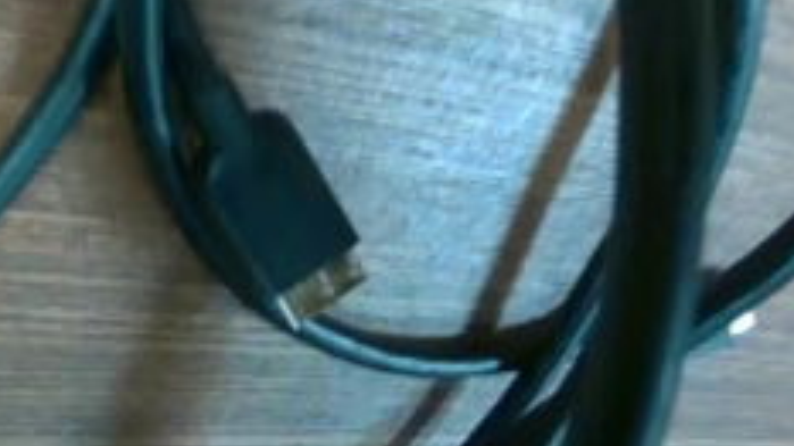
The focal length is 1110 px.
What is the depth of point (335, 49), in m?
0.163
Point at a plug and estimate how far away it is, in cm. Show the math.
Pixel: (267, 192)
Endpoints: (233, 139), (334, 300)
Span in the image = √((334 - 233)² + (300 - 139)²) = 190 px
Physical span ≈ 2.8 cm
Distance = focal length × physical span / span in the image = 1110 × 2.8 / 190 = 16.4 cm
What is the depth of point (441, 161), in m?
0.179
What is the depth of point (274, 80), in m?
0.160
